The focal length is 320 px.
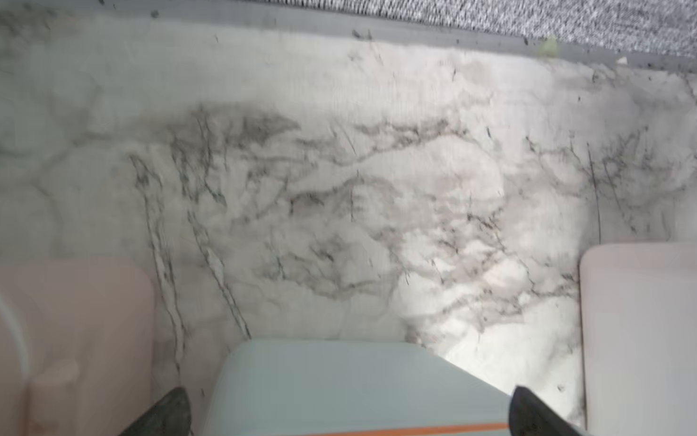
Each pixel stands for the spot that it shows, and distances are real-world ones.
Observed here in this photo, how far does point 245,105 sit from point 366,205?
0.105 m

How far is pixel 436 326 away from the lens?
9.67 inches

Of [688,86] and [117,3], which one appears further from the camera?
[688,86]

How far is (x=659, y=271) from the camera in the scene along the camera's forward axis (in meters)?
0.237

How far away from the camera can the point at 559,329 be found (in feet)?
0.932

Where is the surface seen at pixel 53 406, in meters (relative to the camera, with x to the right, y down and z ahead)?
(-0.072, 0.043, 0.075)

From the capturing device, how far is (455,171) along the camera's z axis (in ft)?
0.851

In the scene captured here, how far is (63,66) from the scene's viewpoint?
0.593ft

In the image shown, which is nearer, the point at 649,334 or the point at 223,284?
the point at 223,284

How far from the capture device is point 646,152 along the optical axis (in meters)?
0.332

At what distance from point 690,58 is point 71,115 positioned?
22.89 inches

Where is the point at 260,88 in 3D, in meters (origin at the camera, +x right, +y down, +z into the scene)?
(-0.059, -0.082, 0.215)

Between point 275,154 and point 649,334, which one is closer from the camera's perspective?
point 275,154

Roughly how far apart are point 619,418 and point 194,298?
338 millimetres

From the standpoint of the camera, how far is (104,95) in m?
0.186

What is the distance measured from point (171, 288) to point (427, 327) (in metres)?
0.181

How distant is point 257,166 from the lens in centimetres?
21.1
